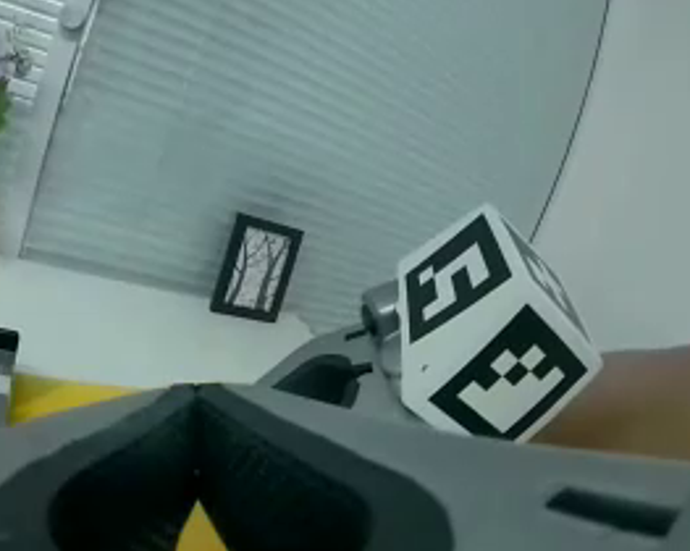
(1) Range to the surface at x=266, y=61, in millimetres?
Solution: 498
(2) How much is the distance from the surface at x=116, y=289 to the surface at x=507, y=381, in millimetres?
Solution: 495
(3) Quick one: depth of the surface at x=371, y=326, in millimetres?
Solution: 224
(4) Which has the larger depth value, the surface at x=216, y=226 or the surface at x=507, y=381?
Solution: surface at x=216, y=226
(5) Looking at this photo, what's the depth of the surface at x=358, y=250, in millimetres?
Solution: 737
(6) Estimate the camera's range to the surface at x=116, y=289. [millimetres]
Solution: 490
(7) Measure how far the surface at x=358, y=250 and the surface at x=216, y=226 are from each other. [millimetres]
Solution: 272
